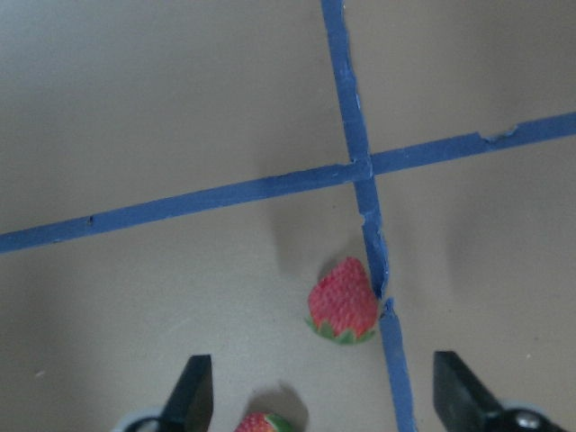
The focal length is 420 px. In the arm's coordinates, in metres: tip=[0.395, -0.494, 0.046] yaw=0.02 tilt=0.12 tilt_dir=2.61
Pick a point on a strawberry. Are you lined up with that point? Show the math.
Strawberry: pixel (343, 303)
Going straight down, the gripper lands at: (324, 333)
Error right in the image ≈ 0.009 m
Error up in the image ≈ 0.017 m
Image right, in the arm's axes = (cos(yaw), sin(yaw)) = (cos(0.02), sin(0.02)) = (1.000, 0.020)
Image up, in the arm's axes = (-sin(yaw), cos(yaw)) = (-0.020, 1.000)
Move = error right × image right + error up × image up = 0.009 × (1.000, 0.020) + 0.017 × (-0.020, 1.000) = (0.009, 0.017) m
New position = tip + move = (0.395, -0.494) + (0.009, 0.017) = (0.404, -0.477) m
Distance to move = √(0.009² + 0.017²) = 0.019 m
Lined up (within 0.02 m)? 0.019 < 0.02, so yes
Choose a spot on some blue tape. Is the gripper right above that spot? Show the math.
Blue tape: pixel (391, 330)
Going straight down, the gripper lands at: (324, 333)
Error right in the image ≈ 0.032 m
Error up in the image ≈ 0.000 m
Image right, in the arm's axes = (cos(yaw), sin(yaw)) = (cos(0.02), sin(0.02)) = (1.000, 0.020)
Image up, in the arm's axes = (-sin(yaw), cos(yaw)) = (-0.020, 1.000)
Move = error right × image right + error up × image up = 0.032 × (1.000, 0.020) + 0.000 × (-0.020, 1.000) = (0.032, 0.001) m
New position = tip + move = (0.395, -0.494) + (0.032, 0.001) = (0.427, -0.493) m
Distance to move = √(0.032² + 0.001²) = 0.032 m
Lined up (within 0.02 m)? 0.032 ≥ 0.02, so no
